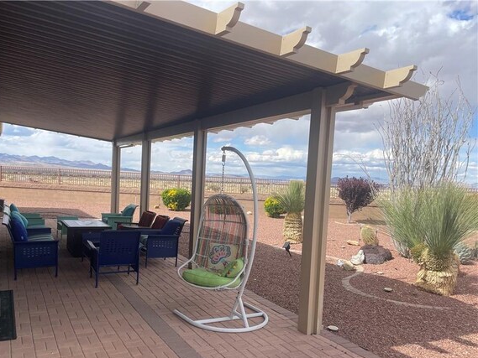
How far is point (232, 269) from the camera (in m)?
4.16
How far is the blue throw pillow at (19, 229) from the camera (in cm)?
530.5
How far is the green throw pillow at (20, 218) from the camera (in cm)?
641.2
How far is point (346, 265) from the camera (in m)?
7.25
